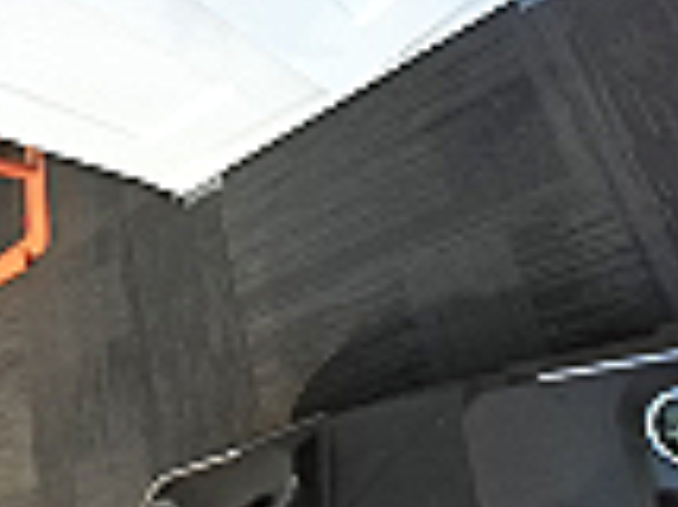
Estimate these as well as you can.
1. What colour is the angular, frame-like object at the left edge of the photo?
It is bright orange.
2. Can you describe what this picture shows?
It is a blurry view of dark, streaked surfaces meeting a bright white area at the top, with part of an orange object at the left and a dark, pale-edged object along the bottom.
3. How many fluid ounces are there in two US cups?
Two US cups hold 16 US fluid ounces.
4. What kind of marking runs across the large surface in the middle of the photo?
Fine, streaky lines
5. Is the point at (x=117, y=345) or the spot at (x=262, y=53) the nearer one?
The spot at (x=262, y=53).
